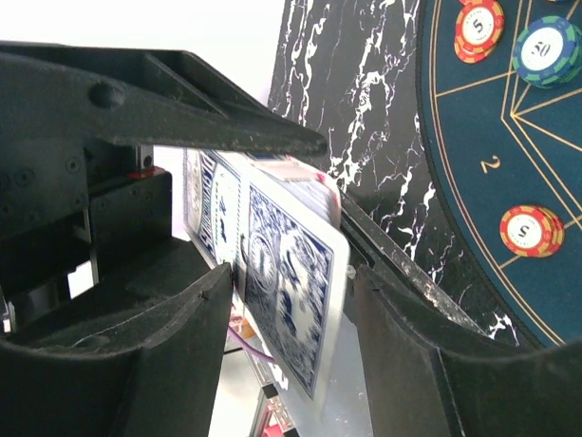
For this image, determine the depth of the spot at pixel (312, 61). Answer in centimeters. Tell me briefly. About 52.9cm from the camera.
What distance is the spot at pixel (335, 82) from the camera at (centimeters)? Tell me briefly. Somewhere near 49.1cm.
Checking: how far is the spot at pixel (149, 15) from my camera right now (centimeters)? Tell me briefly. The depth is 55.4cm.
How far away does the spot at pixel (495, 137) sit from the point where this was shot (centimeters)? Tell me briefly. I'd estimate 30.9cm.
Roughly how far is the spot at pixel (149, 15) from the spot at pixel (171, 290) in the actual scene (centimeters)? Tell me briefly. Close to 53.6cm.
